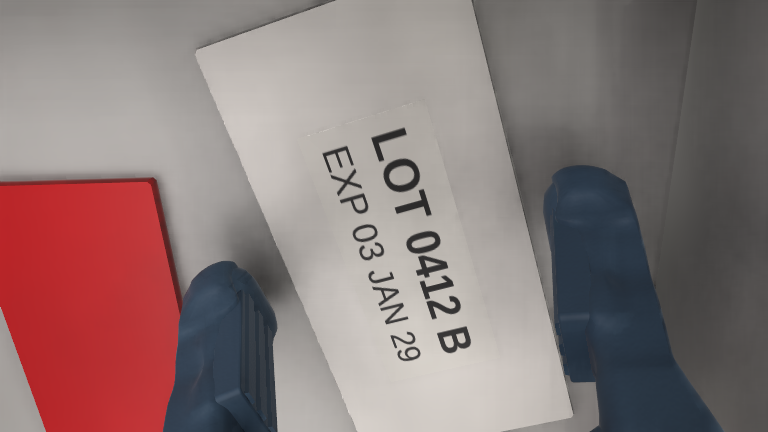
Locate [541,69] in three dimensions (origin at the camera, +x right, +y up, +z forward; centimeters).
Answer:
(3.4, 3.2, 11.5)

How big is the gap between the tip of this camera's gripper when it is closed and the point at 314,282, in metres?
0.03

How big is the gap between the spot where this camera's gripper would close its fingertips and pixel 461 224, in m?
0.02

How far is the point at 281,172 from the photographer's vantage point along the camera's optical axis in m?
0.12

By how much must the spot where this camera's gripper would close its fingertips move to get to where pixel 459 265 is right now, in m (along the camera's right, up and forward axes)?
(0.015, -0.003, 0.007)

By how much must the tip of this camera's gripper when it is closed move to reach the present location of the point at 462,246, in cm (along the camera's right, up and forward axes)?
(1.5, 0.2, 0.5)

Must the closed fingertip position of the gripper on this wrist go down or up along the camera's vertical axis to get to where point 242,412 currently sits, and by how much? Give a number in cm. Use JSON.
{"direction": "down", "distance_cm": 2.5}

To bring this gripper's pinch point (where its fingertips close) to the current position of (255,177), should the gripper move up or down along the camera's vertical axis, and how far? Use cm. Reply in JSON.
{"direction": "up", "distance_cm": 1.8}

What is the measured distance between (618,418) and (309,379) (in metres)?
0.10

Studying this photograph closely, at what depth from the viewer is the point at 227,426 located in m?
0.09

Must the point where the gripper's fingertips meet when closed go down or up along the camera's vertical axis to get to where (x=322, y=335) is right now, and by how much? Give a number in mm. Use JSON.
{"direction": "down", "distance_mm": 22}

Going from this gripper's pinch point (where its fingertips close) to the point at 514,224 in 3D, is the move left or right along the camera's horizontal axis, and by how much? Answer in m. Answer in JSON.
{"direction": "right", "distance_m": 0.027}

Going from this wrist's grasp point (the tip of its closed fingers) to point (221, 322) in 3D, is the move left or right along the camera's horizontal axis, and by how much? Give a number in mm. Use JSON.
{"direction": "left", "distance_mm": 37}

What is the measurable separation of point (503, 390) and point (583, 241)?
6.5 centimetres

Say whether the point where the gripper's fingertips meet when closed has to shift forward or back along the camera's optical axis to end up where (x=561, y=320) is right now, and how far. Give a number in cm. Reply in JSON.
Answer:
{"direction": "back", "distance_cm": 4.0}

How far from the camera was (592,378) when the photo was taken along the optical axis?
8.8 centimetres

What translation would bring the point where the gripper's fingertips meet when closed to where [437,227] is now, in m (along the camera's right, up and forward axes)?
(0.009, 0.006, 0.004)

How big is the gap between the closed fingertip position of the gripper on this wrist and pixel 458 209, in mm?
18

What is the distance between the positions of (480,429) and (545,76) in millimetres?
96

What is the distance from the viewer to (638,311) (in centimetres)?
8.0
